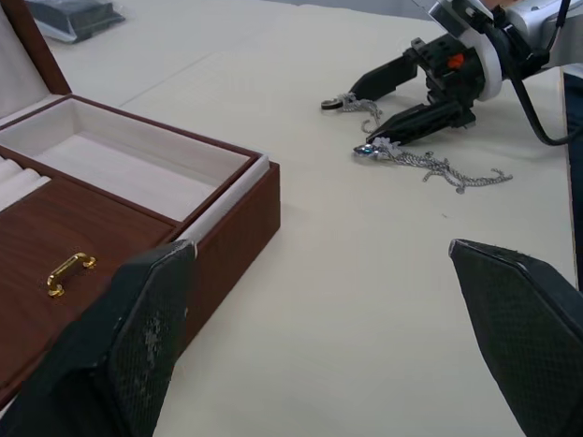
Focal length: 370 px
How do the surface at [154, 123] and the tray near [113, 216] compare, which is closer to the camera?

tray near [113, 216]

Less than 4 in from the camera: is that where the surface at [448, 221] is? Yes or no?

no

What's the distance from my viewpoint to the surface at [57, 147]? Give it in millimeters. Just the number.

260

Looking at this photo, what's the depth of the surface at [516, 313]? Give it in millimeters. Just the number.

74

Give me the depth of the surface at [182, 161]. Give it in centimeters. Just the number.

23.3

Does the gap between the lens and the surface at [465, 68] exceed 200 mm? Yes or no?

yes

